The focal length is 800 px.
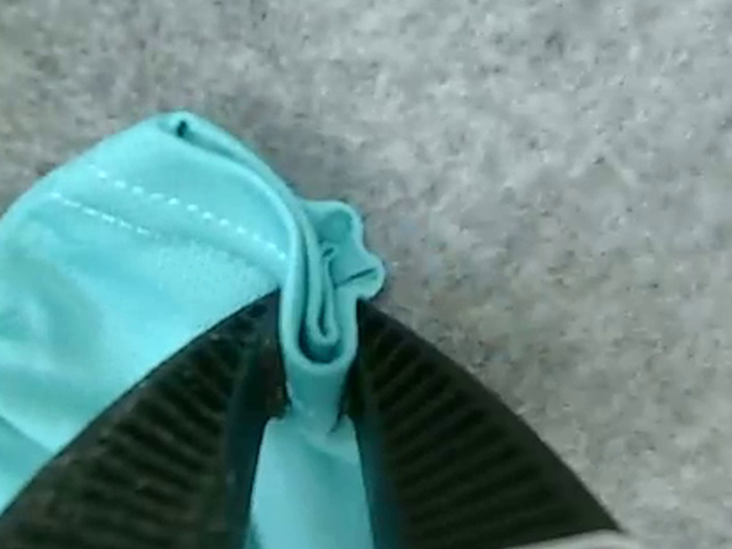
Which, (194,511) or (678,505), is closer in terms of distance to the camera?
(194,511)

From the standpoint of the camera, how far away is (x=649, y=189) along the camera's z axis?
0.12 m

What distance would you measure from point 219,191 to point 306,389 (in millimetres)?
33

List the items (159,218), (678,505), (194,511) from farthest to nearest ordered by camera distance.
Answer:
(678,505) > (159,218) > (194,511)

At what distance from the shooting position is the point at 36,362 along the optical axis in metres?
0.12

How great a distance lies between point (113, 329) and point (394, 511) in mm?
54

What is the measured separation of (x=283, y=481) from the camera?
0.430ft

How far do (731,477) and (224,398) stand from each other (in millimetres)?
93

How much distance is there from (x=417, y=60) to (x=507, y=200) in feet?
0.08

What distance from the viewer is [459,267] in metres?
0.12

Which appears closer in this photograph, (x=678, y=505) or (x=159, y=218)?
(x=159, y=218)

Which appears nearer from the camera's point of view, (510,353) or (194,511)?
(194,511)

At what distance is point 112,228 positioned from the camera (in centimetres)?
11.6

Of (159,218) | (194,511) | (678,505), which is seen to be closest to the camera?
(194,511)

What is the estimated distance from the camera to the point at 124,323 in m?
0.12

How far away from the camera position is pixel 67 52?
107 mm

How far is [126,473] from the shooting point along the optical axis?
95 millimetres

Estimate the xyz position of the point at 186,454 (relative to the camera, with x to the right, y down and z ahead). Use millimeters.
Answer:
(-21, 21, 98)

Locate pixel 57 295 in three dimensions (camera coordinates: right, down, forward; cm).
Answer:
(-4.6, 0.3, 11.9)

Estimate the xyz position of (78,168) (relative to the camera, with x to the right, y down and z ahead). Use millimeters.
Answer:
(-41, -15, 113)

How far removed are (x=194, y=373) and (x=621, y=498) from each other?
81mm

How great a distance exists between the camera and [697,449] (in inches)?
5.56
